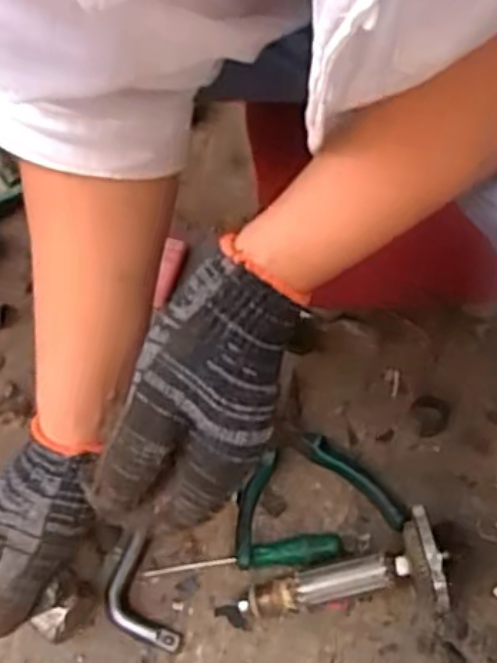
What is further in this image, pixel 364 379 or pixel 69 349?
pixel 364 379

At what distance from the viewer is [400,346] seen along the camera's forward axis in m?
0.71

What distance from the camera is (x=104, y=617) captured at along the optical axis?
58.4 cm

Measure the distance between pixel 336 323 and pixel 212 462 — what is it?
0.38 meters

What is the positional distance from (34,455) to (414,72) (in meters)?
0.28

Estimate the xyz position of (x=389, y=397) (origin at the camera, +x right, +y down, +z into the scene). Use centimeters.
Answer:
(12.1, 5.7, 68.2)

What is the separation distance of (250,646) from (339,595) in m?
0.07

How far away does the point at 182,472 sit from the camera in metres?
0.35

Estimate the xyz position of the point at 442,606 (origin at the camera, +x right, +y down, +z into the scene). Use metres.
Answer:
(0.131, 0.186, 0.529)

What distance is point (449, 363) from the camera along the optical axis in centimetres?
69.4

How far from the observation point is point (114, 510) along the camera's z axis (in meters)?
0.36

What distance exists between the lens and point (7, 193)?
829mm

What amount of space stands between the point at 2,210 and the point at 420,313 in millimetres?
420

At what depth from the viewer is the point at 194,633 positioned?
570mm

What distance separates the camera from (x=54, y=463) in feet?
1.40

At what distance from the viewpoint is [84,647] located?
57.3 cm

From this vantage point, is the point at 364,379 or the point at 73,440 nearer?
the point at 73,440

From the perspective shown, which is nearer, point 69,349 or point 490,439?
point 69,349

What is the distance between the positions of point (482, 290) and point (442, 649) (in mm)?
320

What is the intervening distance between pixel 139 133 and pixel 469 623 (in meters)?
0.41

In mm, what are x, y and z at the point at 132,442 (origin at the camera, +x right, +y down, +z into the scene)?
(-48, 47, 342)
